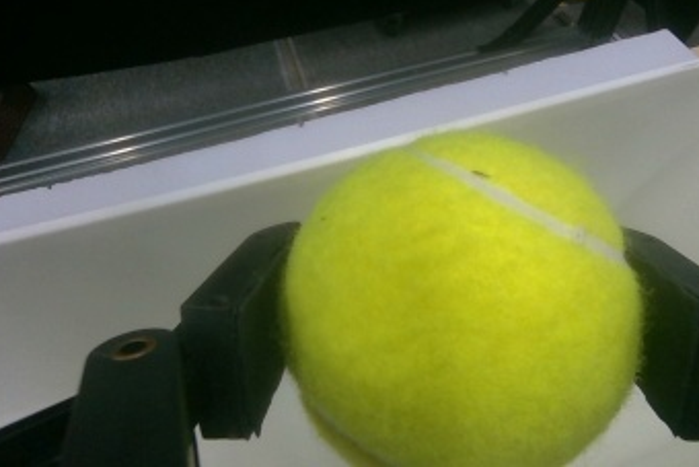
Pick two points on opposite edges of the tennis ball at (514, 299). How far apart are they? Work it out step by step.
Physical span ~ 6.3 cm
Edge pixels: (284, 299), (640, 299)
Span in pixels = 640 - 284 = 356 px
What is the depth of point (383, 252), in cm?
7.1
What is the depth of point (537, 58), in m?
1.29
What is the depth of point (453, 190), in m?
0.07
